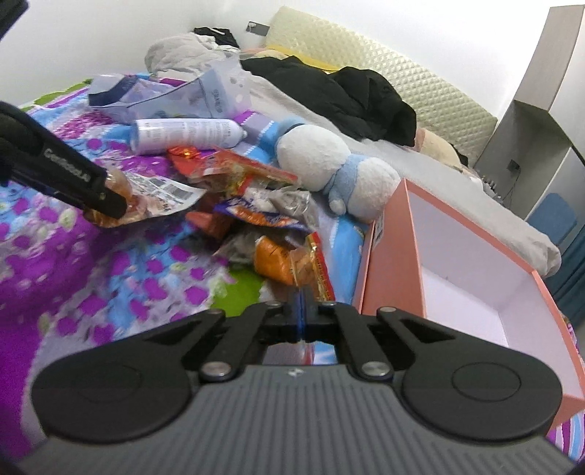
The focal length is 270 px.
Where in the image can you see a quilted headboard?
(384, 62)

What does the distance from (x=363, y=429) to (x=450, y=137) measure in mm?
2114

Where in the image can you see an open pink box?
(387, 256)

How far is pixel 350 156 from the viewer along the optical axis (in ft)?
1.465

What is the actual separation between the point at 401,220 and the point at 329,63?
1.746 metres

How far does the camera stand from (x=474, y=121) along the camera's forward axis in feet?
5.250

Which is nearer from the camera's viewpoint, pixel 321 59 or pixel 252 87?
pixel 252 87

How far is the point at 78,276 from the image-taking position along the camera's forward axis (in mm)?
181

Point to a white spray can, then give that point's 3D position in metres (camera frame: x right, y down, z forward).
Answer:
(182, 132), at (-0.186, -0.152, 0.397)

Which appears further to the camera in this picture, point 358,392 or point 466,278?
point 466,278

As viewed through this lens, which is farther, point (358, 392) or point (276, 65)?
point (276, 65)

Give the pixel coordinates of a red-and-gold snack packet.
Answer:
(319, 270)

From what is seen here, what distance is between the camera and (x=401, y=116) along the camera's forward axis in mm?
838

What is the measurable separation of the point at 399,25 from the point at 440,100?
634mm

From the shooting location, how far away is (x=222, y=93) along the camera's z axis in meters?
0.445

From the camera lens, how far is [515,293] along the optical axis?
0.388m

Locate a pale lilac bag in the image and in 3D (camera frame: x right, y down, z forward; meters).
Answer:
(175,94), at (-0.201, -0.217, 0.380)

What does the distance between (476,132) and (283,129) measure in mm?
1855

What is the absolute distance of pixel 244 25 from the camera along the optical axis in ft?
5.444

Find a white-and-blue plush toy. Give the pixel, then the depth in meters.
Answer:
[314, 161], 0.429 meters

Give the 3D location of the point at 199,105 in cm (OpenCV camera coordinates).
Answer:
(-17.3, -21.3, 42.5)

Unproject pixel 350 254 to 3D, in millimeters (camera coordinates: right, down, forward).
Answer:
(73, 40, 372)

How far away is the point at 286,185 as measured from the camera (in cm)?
38.6
